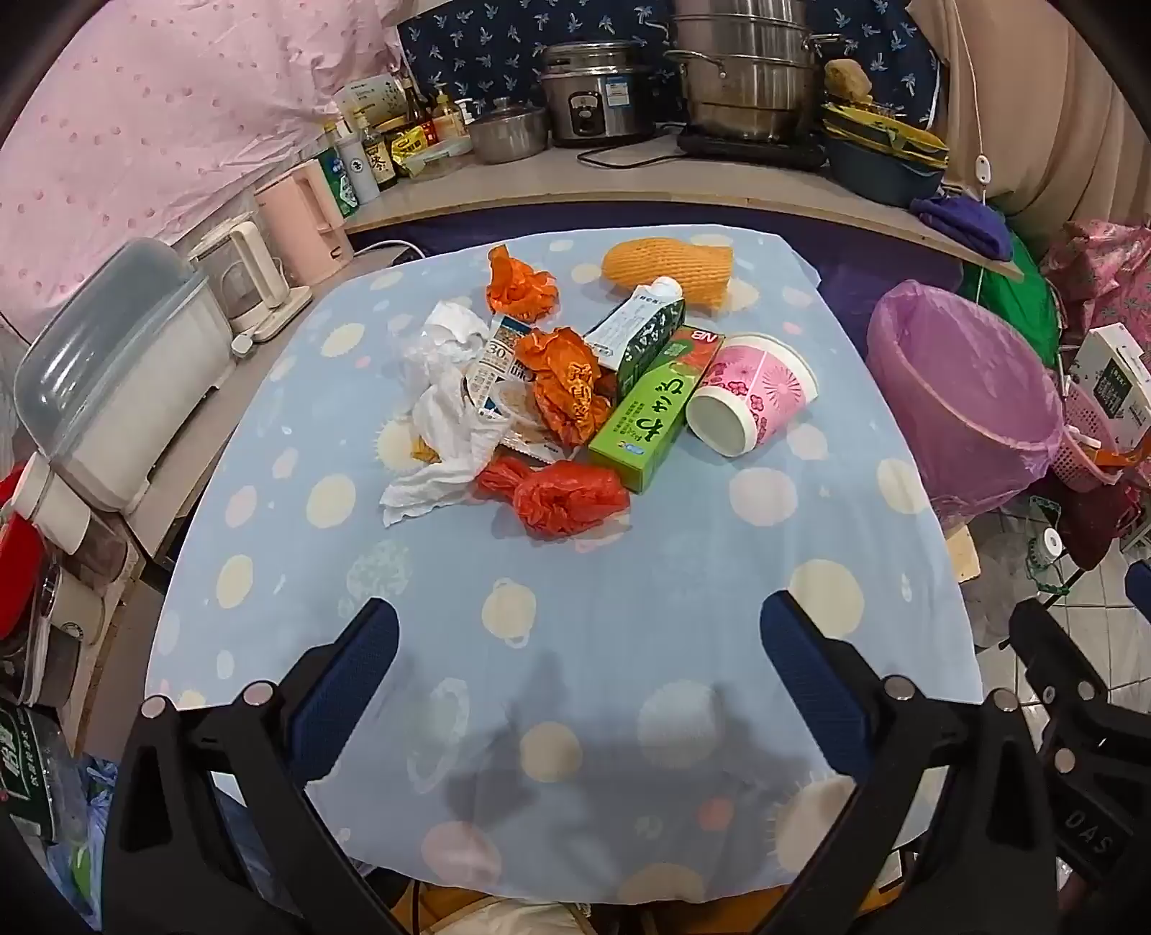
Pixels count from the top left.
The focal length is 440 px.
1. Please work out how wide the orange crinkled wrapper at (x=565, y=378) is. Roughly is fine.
5 cm, roughly.
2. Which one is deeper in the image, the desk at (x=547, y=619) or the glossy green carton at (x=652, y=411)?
The glossy green carton.
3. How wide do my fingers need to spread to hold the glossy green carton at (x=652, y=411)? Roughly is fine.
4 cm, roughly.
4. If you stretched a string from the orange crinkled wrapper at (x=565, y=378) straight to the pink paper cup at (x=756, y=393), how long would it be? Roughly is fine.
Just about 13 cm.
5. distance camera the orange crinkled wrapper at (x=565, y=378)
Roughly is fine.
The orange crinkled wrapper at (x=565, y=378) sits about 29 cm away.
